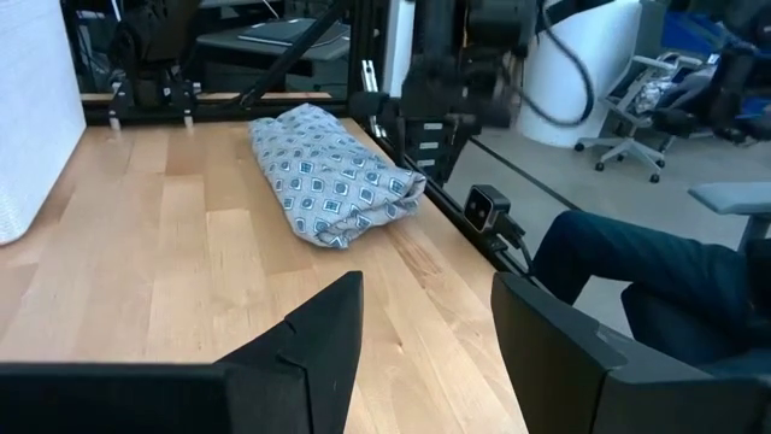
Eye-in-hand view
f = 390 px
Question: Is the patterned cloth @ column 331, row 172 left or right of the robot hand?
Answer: Left.

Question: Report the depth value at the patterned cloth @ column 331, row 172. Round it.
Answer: 18 inches.

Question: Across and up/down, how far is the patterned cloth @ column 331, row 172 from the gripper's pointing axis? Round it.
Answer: Left 3 inches, down 2 inches.

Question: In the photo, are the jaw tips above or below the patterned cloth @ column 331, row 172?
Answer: Below.

